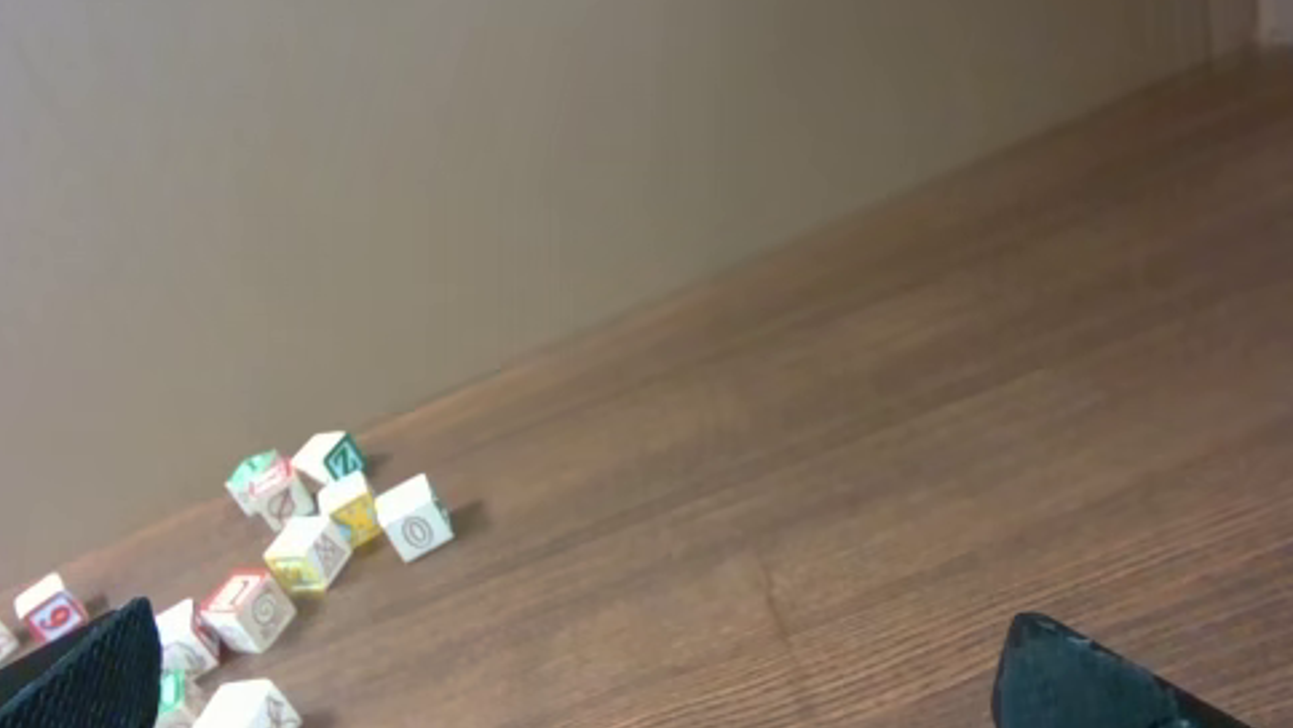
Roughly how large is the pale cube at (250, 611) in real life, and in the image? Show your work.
True size ≈ 4.2 cm
Edges: (222, 583), (277, 638)
Size in pixels = √((277 - 222)² + (638 - 583)²) = 78 px
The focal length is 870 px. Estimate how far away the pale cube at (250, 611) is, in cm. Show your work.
Depth = focal length · true size / size in pixels = 870 · 4.2 / 78 = 46.8 cm
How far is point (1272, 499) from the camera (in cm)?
28.9
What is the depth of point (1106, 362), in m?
0.380
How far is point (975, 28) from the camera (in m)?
0.584
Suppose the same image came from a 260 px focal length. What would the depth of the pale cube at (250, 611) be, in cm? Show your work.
Depth = focal length · true size / size in pixels = 260 · 4.2 / 78 = 14.0 cm
